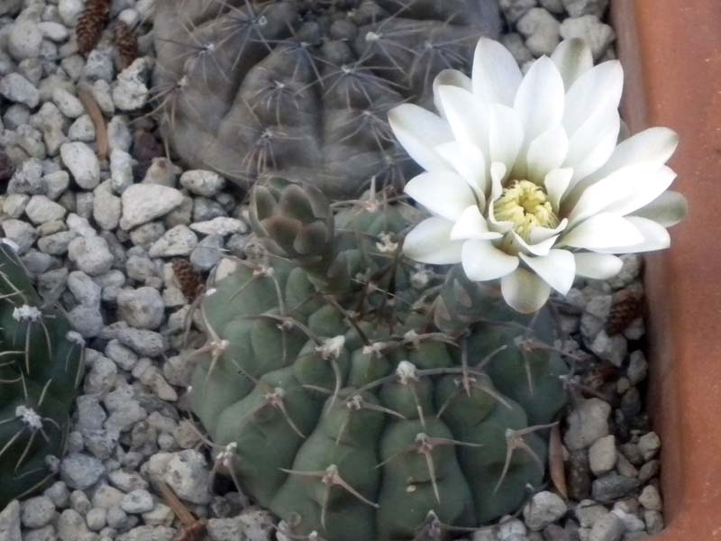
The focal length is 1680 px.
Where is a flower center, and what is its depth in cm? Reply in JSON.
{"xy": [524, 208], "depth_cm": 26.5}
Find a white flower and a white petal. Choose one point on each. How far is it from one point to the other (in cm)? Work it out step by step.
White flower: at (535, 174), depth: about 26.8 cm
White petal: at (612, 190), depth: about 25.8 cm
Offset across the image: about 1.1 cm
Depth offset = 26.8 - 25.8 = 1.0 cm
Distance = sqrt(offset across the image^2 + depth offset^2) = sqrt(1.1^2 + 1.0^2) = 1.5 cm
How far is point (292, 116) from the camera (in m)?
0.362
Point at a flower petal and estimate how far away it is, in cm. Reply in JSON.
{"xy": [641, 151], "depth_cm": 26.7}
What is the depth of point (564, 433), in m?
0.339
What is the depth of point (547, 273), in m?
0.250
